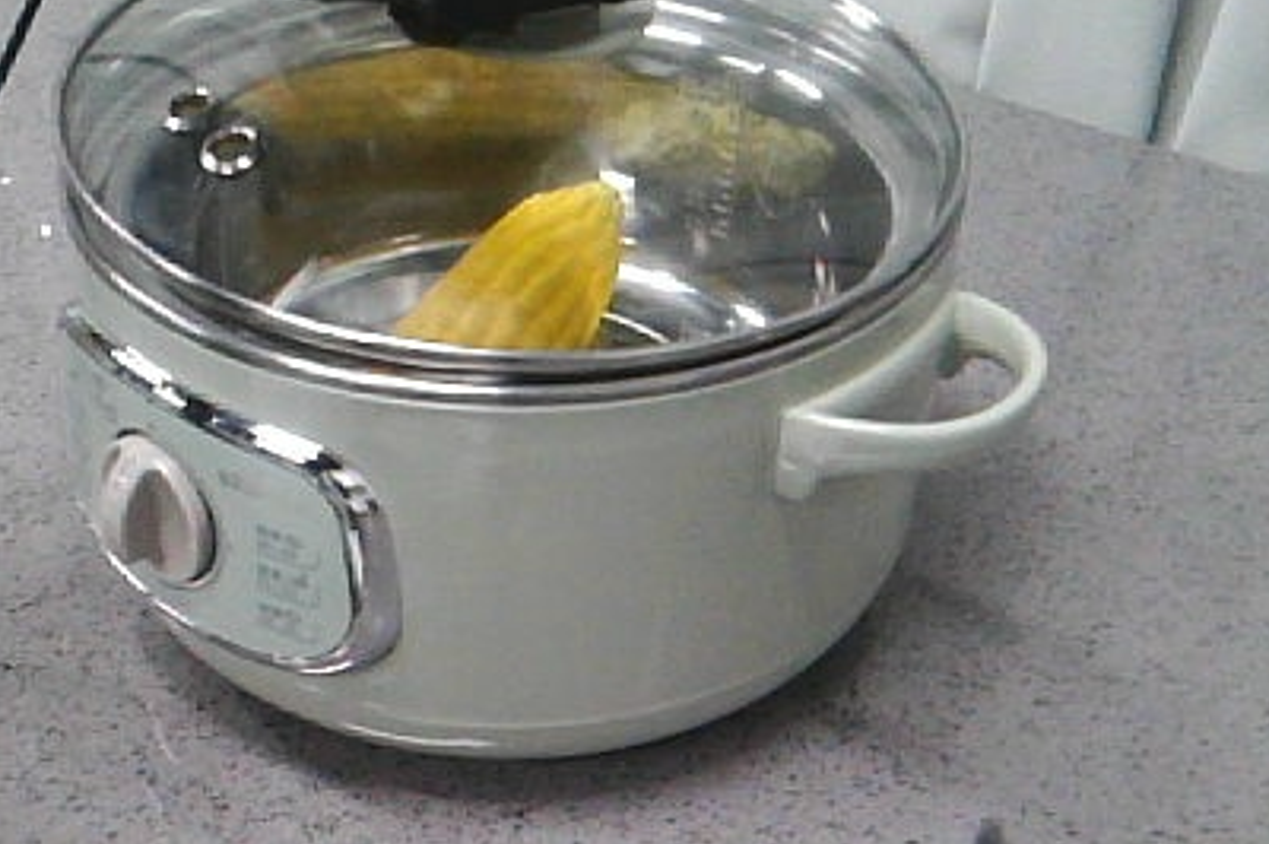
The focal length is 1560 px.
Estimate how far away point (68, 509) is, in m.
0.518
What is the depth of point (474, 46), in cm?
36.5
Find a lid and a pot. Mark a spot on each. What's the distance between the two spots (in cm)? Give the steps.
Lid: at (766, 96), depth ≈ 46.2 cm
Pot: at (512, 550), depth ≈ 35.7 cm
Offset across the image ≈ 15.7 cm
Depth offset = 46.2 - 35.7 = 10.5 cm
Distance = √(offset across the image² + depth offset²) = √(15.7² + 10.5²) = 18.9 cm
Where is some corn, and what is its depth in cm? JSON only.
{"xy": [531, 287], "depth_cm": 44.7}
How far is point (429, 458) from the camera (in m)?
0.343
